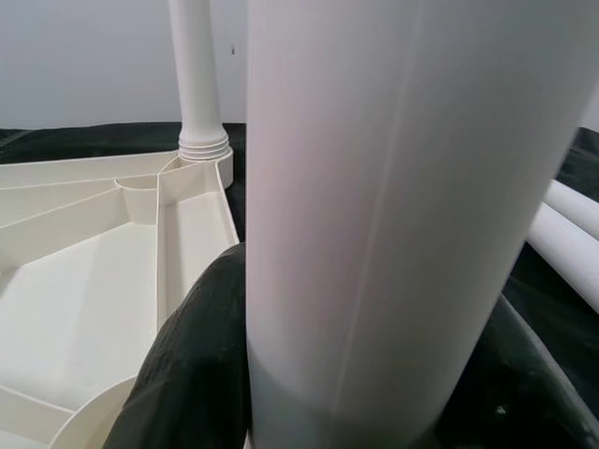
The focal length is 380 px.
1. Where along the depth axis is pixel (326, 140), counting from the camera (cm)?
5.1
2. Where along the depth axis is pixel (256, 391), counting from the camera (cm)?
6.2
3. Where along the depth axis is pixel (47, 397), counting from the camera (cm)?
20.3
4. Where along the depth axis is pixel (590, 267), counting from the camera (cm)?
28.8
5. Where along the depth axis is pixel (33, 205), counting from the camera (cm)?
33.9
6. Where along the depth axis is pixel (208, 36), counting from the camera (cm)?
34.3
